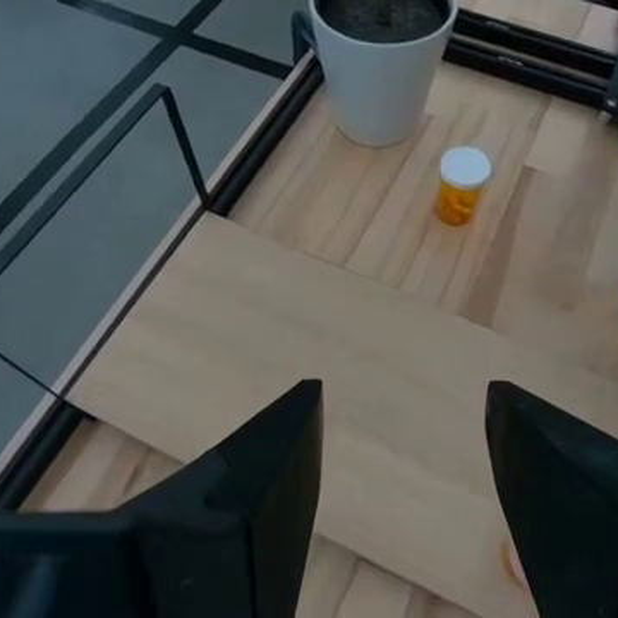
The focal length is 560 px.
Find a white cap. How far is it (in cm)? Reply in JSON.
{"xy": [464, 165], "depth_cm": 50.5}
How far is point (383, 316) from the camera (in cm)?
45.3
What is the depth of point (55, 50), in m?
1.919
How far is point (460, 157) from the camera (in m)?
0.509
